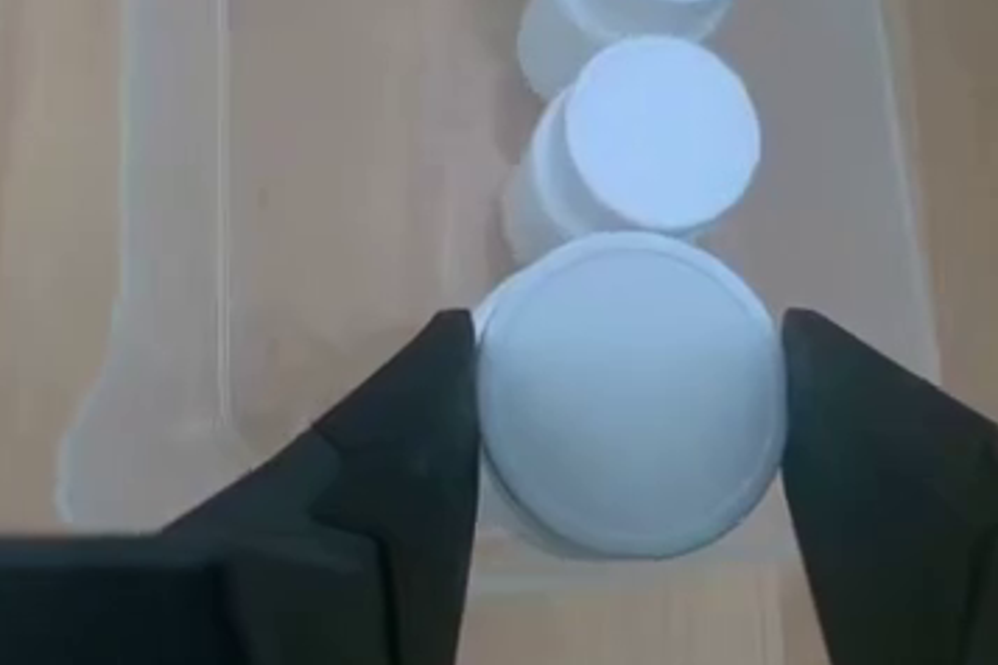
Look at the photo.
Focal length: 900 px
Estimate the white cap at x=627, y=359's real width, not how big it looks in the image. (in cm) The white cap at x=627, y=359: about 3.1 centimeters.
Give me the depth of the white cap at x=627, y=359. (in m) Approximately 0.091 meters.
